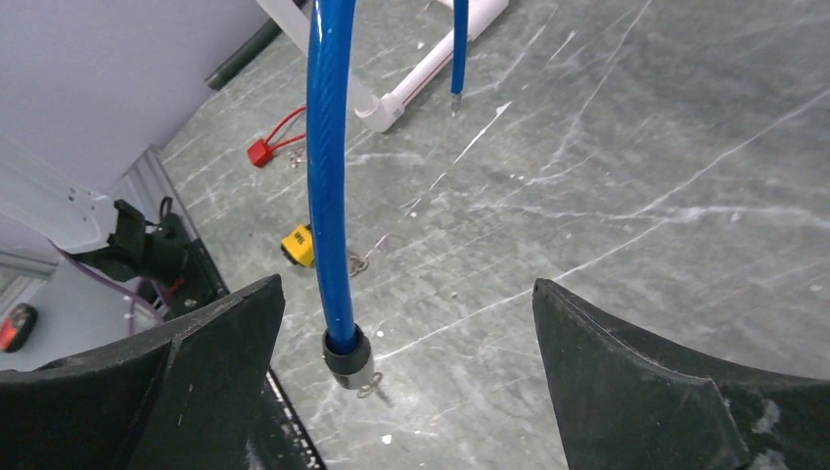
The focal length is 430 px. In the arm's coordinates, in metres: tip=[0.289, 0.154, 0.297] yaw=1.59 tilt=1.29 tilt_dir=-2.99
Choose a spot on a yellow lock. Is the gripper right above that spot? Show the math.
Yellow lock: pixel (298, 249)
Going straight down, the gripper lands at: (548, 362)
Offset right in the image ≈ -0.281 m
Offset up in the image ≈ 0.143 m
Image right, in the arm's axes = (cos(yaw), sin(yaw)) = (cos(1.59), sin(1.59)) = (-0.019, 1.000)
Image up, in the arm's axes = (-sin(yaw), cos(yaw)) = (-1.000, -0.019)
Move = offset right * image right + offset up * image up = -0.281 * (-0.019, 1.000) + 0.143 * (-1.000, -0.019) = (-0.138, -0.284) m
Target = tip + move = (0.289, 0.154) + (-0.138, -0.284) = (0.151, -0.130) m
Distance to move = sqrt((-0.138)^2 + (-0.284)^2) = 0.316 m
Lined up (within 0.02 m)? 0.316 >= 0.02, so no
